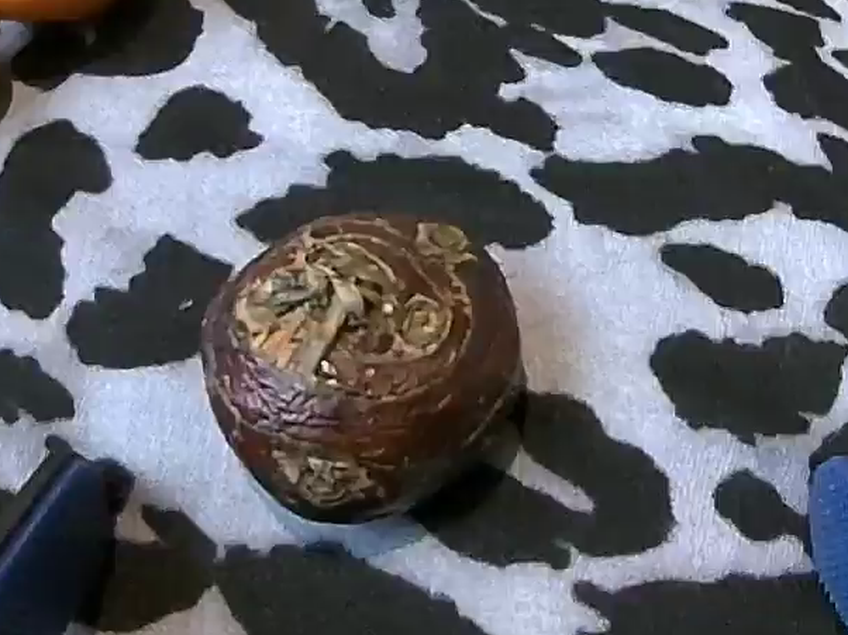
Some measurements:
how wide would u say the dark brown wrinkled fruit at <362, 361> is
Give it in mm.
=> about 40 mm
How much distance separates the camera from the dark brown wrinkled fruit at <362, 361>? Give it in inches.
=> about 3.9 in
